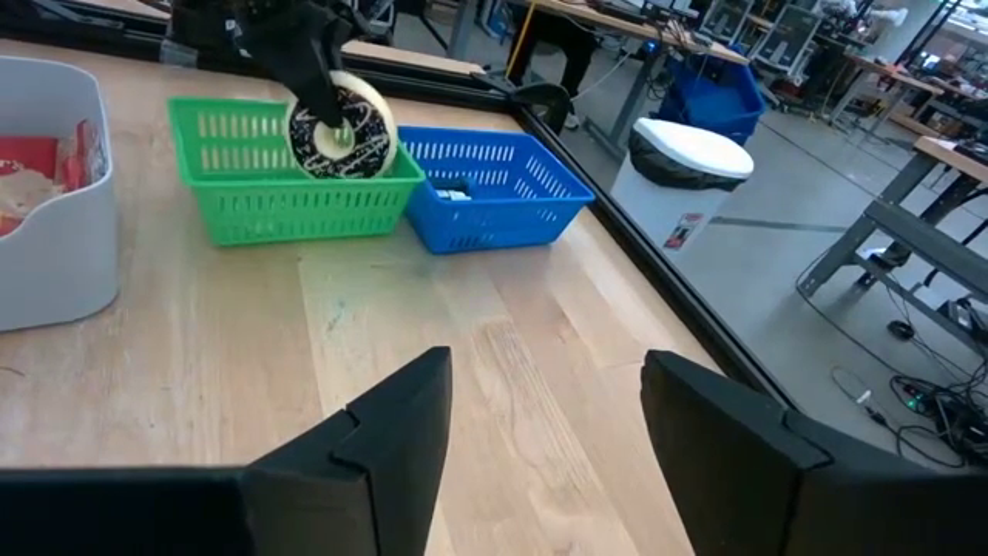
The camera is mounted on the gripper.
Prompt: Please state where the donut is relative to the camera as three numbers (x, y, z) in centimeters, using axes x right, y down, z forward.
Response: (-10.6, -9.4, 36.3)

